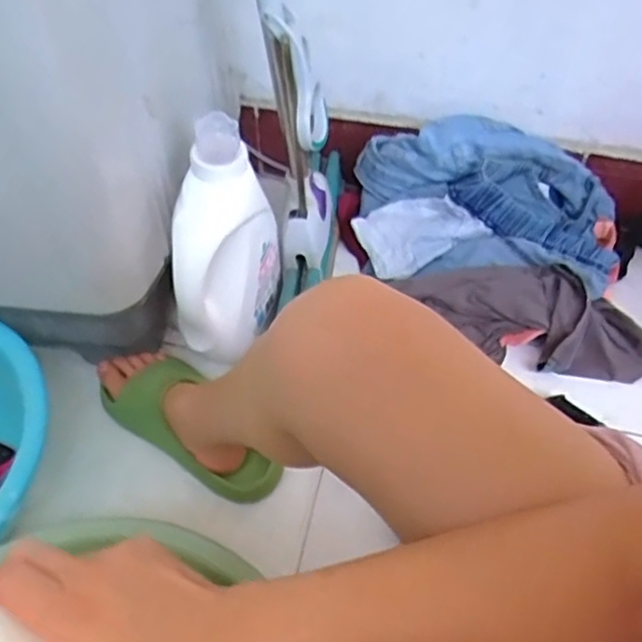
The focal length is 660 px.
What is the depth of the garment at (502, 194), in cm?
93.5
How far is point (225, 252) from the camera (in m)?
0.712
